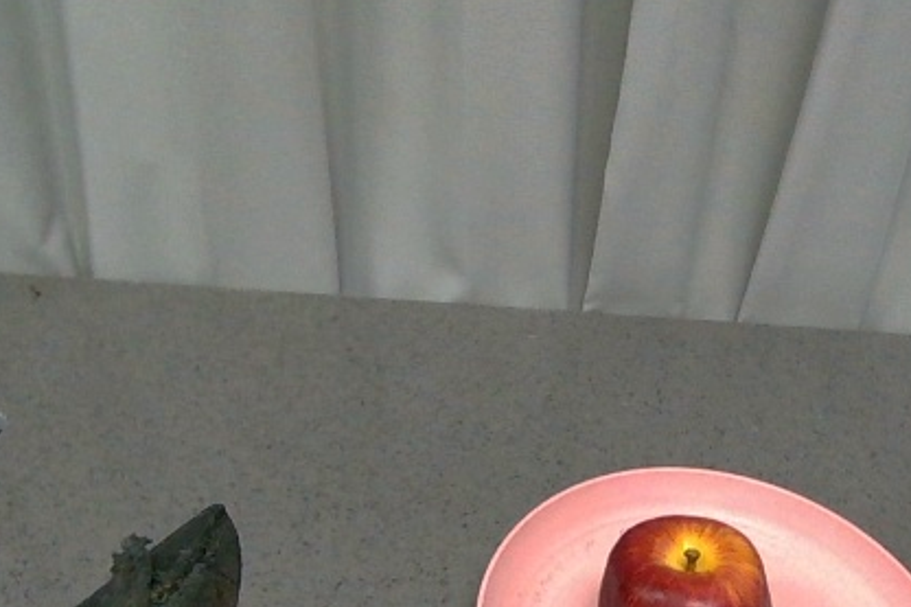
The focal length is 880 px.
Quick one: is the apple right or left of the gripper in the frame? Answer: Right.
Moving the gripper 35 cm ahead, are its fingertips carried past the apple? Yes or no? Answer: Yes.
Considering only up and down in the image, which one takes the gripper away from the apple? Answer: Up.
